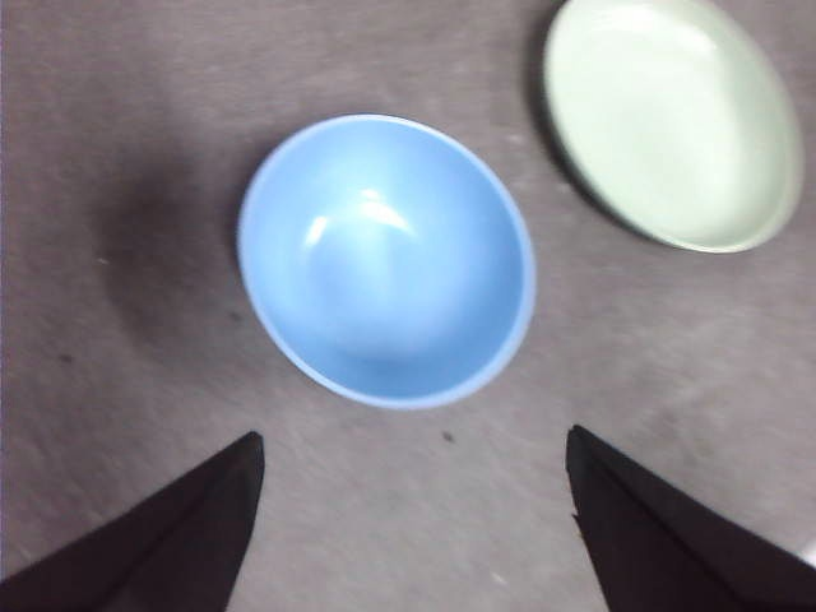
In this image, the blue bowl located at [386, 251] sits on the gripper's left.
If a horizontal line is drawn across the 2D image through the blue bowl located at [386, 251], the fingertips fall below it.
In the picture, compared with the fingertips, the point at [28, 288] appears higher.
